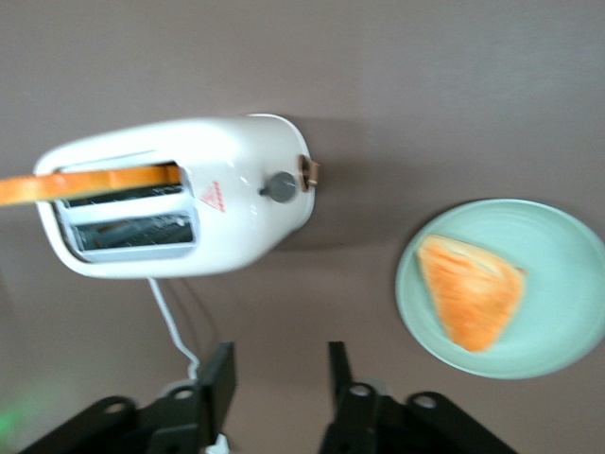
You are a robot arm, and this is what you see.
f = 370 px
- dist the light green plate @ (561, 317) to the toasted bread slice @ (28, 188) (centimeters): 49.0
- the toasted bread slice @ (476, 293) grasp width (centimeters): 10.5
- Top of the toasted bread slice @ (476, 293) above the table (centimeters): 4.5
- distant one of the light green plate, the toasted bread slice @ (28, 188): light green plate
